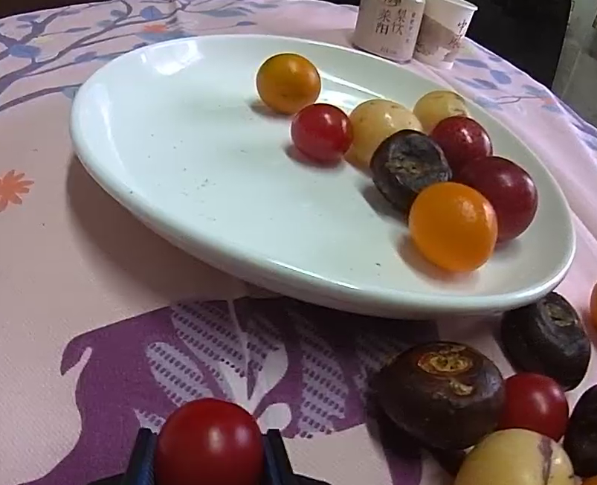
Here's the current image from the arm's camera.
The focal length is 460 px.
Q: How far does the white oval plate @ (184, 163) lie from the point of view of this shot in centimeters? Reply in plain English.
A: 21.1 cm, roughly.
Q: Depth-wise, which is further back, the red cherry tomato @ (210, 454) or the drink can @ (389, 18)? Reply in plain English.
A: Looks like the drink can.
Q: Range to the paper cup @ (446, 27) in centimeters? Reply in plain English.
A: 44.9 cm or so.
Q: i need the depth for the point at (155, 156)
I need it in centimeters. Reply in plain English.
A: The depth is 20.9 cm.
